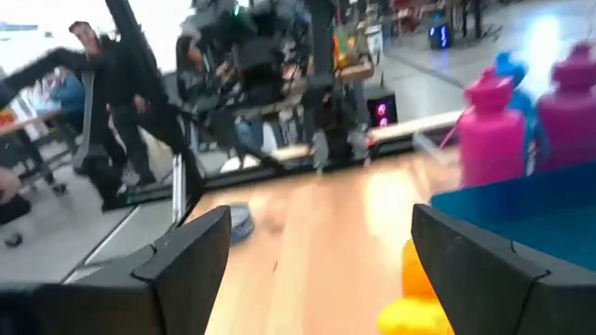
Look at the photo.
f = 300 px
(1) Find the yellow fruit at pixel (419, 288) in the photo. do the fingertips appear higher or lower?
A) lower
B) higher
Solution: B)
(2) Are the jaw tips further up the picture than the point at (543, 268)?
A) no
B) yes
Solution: B)
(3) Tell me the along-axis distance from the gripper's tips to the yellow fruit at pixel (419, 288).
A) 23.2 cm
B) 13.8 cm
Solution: B)
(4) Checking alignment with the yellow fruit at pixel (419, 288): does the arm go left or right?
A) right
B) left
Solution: A)
